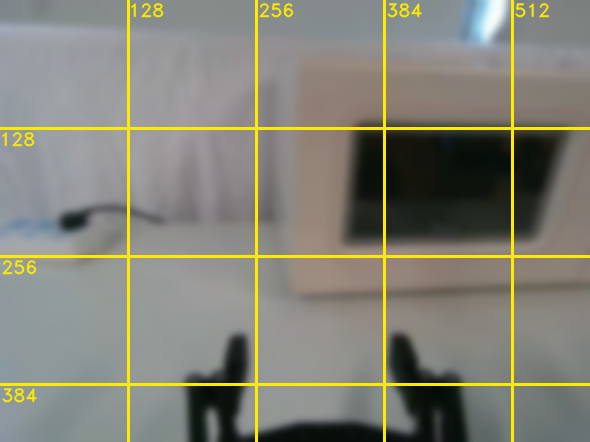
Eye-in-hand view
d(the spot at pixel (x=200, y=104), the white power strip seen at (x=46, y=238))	12.1 inches
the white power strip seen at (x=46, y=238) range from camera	18.5 inches
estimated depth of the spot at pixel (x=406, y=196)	14.6 inches
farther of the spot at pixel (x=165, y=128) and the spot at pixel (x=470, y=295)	the spot at pixel (x=165, y=128)
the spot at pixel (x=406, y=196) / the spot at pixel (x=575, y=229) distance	8.3 inches
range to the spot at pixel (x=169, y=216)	26.7 inches
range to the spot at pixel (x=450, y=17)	32.6 inches
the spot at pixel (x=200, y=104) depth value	24.2 inches
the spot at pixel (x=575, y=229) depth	16.1 inches
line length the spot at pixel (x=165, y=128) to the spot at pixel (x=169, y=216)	6.3 inches
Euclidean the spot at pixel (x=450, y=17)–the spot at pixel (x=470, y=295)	27.6 inches
